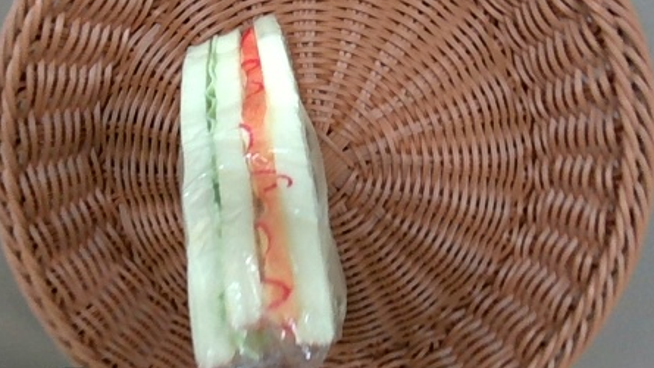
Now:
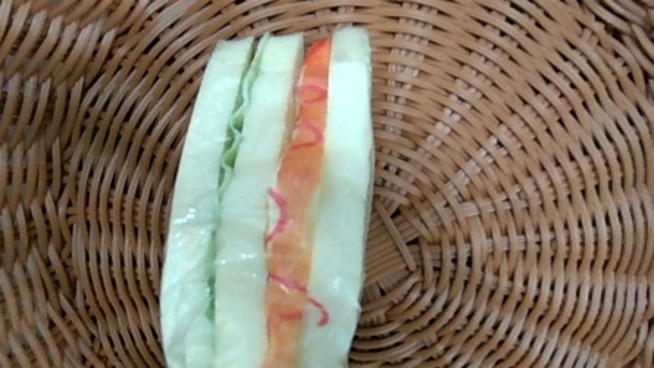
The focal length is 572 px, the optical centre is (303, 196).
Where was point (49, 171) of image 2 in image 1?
[93, 172]
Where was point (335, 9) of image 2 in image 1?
[249, 7]
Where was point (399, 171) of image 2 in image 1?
[325, 103]
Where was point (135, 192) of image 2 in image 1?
[154, 169]
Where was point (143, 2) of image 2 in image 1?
[124, 40]
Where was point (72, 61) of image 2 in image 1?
[89, 92]
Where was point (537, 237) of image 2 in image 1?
[431, 121]
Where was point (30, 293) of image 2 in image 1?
[103, 259]
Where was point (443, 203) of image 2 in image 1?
[360, 116]
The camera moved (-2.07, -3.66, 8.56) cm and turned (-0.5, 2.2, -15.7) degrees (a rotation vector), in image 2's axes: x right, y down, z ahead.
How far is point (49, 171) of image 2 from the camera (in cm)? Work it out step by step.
Same point in image 1: (93, 172)
Lens distortion: small
Corrected for the turn = (93, 172) rotated by (0.5, -2.2, 15.7) degrees = (83, 107)
Disparity in y = 107 - 171 = -64 px
Pixels from centre = 107 - 196 = -89 px
Depth = (focal length * move down - pixels from centre * move ahead) / disparity = (572 * (-3.66) - (-89) * 8.56) / (-64) = (-2093.52 - (-761.84)) / (-64) = -1331.68 / (-64) = 20.8 cm
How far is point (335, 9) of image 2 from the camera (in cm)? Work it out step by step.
Same point in image 1: (249, 7)
Lens distortion: small
Corrected for the turn = (249, 7) rotated by (0.5, -2.2, 15.7) degrees = (281, -10)
Disparity in x = 281 - 335 = -54 px
Pixels from centre = 281 - 303 = -22 px
Depth = (focal length * move right - pixels from centre * move ahead) / disparity = (572 * (-2.07) - (-22) * 8.56) / (-54) = (-1184.04 - (-188.32)) / (-54) = -995.72 / (-54) = 18.4 cm
